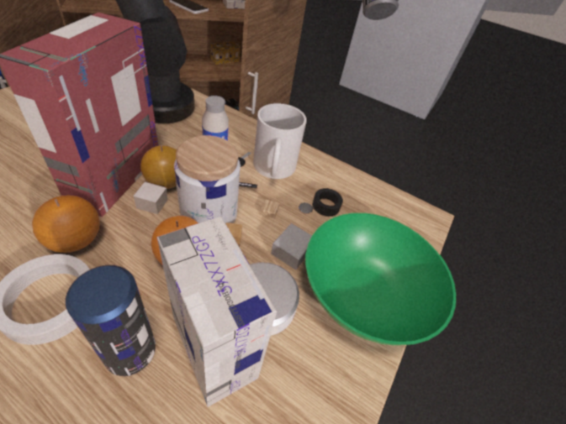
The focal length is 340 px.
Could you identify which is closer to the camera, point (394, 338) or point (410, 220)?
point (394, 338)

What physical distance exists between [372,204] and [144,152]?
386mm

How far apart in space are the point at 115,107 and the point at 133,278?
261mm

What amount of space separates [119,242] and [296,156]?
30.5cm

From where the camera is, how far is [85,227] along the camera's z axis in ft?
1.353

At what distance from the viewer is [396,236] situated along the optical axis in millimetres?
483

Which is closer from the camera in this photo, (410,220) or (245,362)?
(245,362)

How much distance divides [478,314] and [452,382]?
28.1 centimetres

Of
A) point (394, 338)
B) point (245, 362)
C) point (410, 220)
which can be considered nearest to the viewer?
point (245, 362)

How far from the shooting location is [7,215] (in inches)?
18.25

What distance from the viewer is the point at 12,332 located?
344 mm

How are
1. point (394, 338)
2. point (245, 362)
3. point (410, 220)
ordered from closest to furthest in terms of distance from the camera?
point (245, 362) → point (394, 338) → point (410, 220)

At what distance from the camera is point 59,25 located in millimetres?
1173

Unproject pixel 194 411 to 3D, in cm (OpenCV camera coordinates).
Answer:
(-8.8, 20.0, 34.3)

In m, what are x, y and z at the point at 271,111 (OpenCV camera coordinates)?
(-0.020, -0.172, 0.573)

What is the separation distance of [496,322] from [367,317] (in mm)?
986

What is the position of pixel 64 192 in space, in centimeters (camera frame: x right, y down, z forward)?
(-30.5, -2.7, 46.7)

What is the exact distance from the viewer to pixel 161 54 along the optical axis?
22.19 inches

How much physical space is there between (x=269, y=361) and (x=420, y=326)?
18.3 centimetres

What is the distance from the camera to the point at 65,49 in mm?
355

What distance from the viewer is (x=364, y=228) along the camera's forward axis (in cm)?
48.8

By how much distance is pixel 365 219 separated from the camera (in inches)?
18.99
